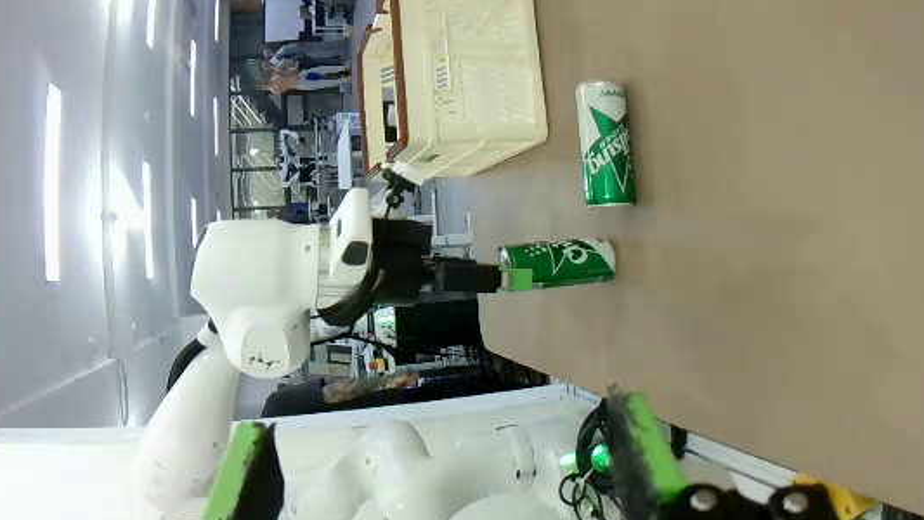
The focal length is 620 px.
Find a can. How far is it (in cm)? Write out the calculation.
Pixel: (600, 99)
Endpoints: (599, 82), (611, 205)
Size in pixels = √((611 − 599)² + (205 − 82)²) = 124 px
Physical size ≈ 12.7 cm
Depth = focal length × physical size / size in pixels = 620 × 12.7 / 124 = 63.5 cm
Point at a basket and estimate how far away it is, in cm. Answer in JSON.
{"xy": [446, 61], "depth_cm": 81.0}
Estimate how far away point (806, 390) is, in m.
0.414
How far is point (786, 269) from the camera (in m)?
0.434
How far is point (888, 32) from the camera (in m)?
0.313
